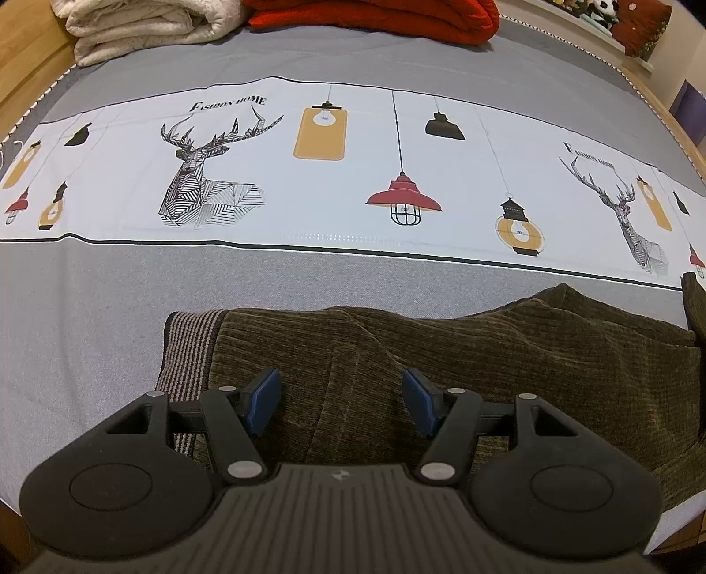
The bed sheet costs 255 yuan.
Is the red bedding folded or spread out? Folded
Identify whichever of pixel (111, 439) and the grey bed at (88, 309) lies farther from the camera. Reply in plain English. Farther: the grey bed at (88, 309)
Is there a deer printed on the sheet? Yes, there is.
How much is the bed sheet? 255 yuan
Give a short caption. Brown corduroy trousers on a grey bed
What depth does the camera see pixel (303, 292) at? Use cm. Reply in plain English. Approximately 27.9 cm.
